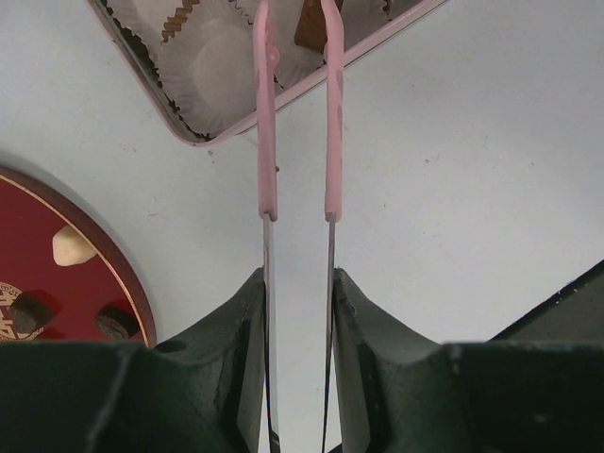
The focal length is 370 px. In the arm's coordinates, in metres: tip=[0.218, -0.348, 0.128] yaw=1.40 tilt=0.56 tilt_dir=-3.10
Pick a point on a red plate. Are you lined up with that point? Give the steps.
Red plate: at (74, 292)
Going straight down, the gripper lands at: (323, 200)
Error right in the image ≈ -0.212 m
Error up in the image ≈ -0.087 m
Image right, in the arm's axes = (cos(yaw), sin(yaw)) = (cos(1.40), sin(1.40)) = (0.170, 0.985)
Image up, in the arm's axes = (-sin(yaw), cos(yaw)) = (-0.985, 0.170)
Move = error right · image right + error up · image up = -0.212 · (0.170, 0.985) + (-0.087) · (-0.985, 0.170) = (0.050, -0.224) m
New position = tip + move = (0.218, -0.348) + (0.050, -0.224) = (0.268, -0.572) m
Distance to move = √(0.050² + (-0.224)²) = 0.230 m
Lined up (within 0.02 m)? 0.230 ≥ 0.02, so no
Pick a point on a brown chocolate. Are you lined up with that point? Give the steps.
Brown chocolate: at (311, 33)
Going straight down, the gripper lands at: (323, 200)
Error right in the image ≈ -0.005 m
Error up in the image ≈ 0.101 m
Image right, in the arm's axes = (cos(yaw), sin(yaw)) = (cos(1.40), sin(1.40)) = (0.170, 0.985)
Image up, in the arm's axes = (-sin(yaw), cos(yaw)) = (-0.985, 0.170)
Move = error right · image right + error up · image up = -0.005 · (0.170, 0.985) + 0.101 · (-0.985, 0.170) = (-0.100, 0.012) m
New position = tip + move = (0.218, -0.348) + (-0.100, 0.012) = (0.118, -0.336) m
Distance to move = √((-0.100)² + 0.012²) = 0.101 m
Lined up (within 0.02 m)? 0.101 ≥ 0.02, so no
